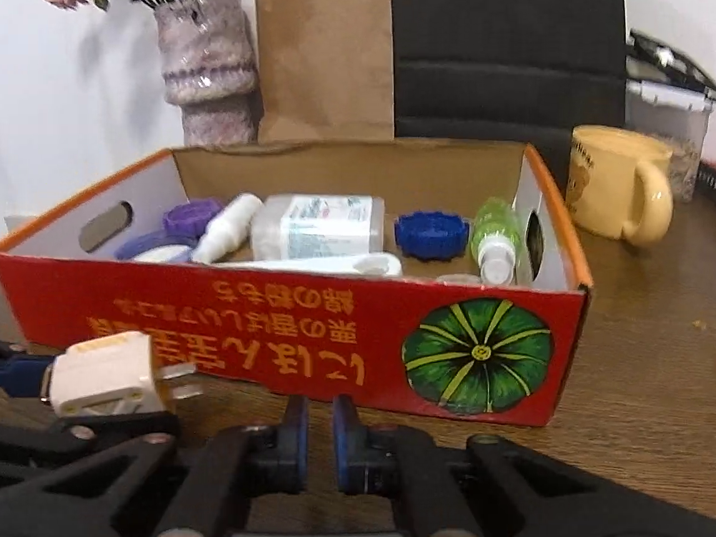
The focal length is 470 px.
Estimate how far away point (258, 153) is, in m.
0.393
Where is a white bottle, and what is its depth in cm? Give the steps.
Location: (225, 232)
Endpoints: (213, 218), (241, 245)
Size in pixels = sqrt((241 - 213)^2 + (245 - 218)^2) = 39 px
Actual size: about 3.0 cm
Depth = focal length * actual size / size in pixels = 470 * 3.0 / 39 = 36.2 cm
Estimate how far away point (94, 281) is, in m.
0.211
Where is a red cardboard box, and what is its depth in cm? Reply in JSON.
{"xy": [420, 345], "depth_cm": 17.3}
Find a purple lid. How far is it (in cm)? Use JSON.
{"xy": [187, 220], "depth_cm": 36.9}
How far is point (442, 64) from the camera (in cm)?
43.1
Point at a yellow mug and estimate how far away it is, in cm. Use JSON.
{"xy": [618, 195], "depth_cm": 30.6}
